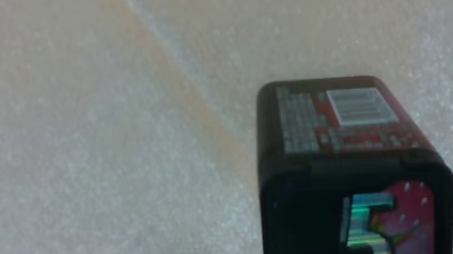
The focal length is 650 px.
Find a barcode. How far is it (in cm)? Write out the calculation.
Position in the image: (363, 106)
Opposite edges: (333, 108), (388, 104)
Span in the image = √((388 − 333)² + (108 − 104)²) = 55 px
True span ≈ 1.4 cm
Depth = focal length × true span / span in the image = 650 × 1.4 / 55 = 16.5 cm
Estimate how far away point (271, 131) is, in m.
0.160
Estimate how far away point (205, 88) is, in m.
0.211
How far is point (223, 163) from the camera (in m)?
0.220
